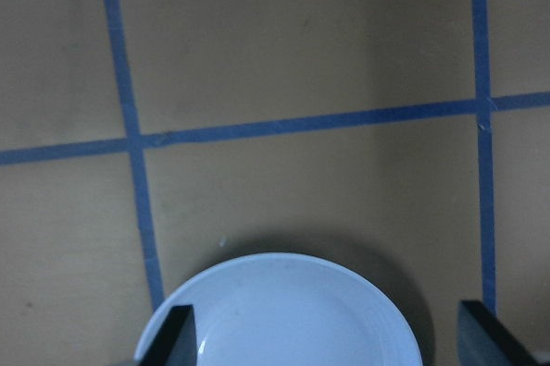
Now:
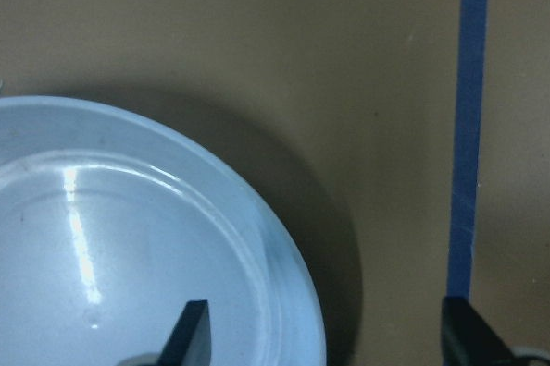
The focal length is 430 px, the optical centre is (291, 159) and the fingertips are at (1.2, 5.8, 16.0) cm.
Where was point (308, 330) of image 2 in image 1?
[410, 360]
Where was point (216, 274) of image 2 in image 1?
[351, 335]
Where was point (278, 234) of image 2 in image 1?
[392, 312]
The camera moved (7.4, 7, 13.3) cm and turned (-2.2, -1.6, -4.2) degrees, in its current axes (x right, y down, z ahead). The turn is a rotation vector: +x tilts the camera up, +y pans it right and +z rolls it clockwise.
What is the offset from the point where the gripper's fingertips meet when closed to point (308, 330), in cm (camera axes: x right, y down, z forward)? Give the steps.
Match in image 1: (410, 360)
Lens distortion: small
Corrected for the turn = (410, 360) rotated by (2.2, 1.6, 4.2) degrees = (406, 350)
Disparity in x = 406 − 308 = 98 px
Pixels from centre = 406 − 291 = 115 px
Depth = (focal length × move right − pixels from centre × move ahead) ÷ disparity = (430 × 7.4 − 115 × 13.3) ÷ 98 = (3182 − 1529.5) ÷ 98 = 1652.5 ÷ 98 = 16.9 cm
Right of the camera = (x − centre x) × depth ÷ focal length = (308 − 291) × 16.9 ÷ 430 = 0.7 cm
Down from the camera = (y − centre y) × depth ÷ focal length = (330 − 159) × 16.9 ÷ 430 = 6.7 cm
Offset = (right, down, depth) − fingertips = (0.7, 6.7, 16.9) − (1.2, 5.8, 16.0) = (-0.5, 0.9, 0.9) cm
Between the fingers? maybe
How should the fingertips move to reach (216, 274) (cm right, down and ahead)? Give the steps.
Match in image 1: (351, 335)
Lens distortion: small
Corrected for the turn = (351, 335) rotated by (2.2, 1.6, 4.2) degrees = (350, 321)
Disparity in x = 350 − 216 = 134 px
Pixels from centre = 350 − 291 = 59 px
Depth = (focal length × move right − pixels from centre × move ahead) ÷ disparity = (430 × 7.4 − 59 × 13.3) ÷ 134 = (3182 − 784.7) ÷ 134 = 2397.3 ÷ 134 = 17.9 cm
Right of the camera = (x − centre x) × depth ÷ focal length = (216 − 291) × 17.9 ÷ 430 = -3.1 cm
Down from the camera = (y − centre y) × depth ÷ focal length = (274 − 159) × 17.9 ÷ 430 = 4.8 cm
Offset = (right, down, depth) − fingertips = (-3.1, 4.8, 17.9) − (1.2, 5.8, 16.0) = (-4.3, -1.0, 1.9) cm
Between the fingers? no
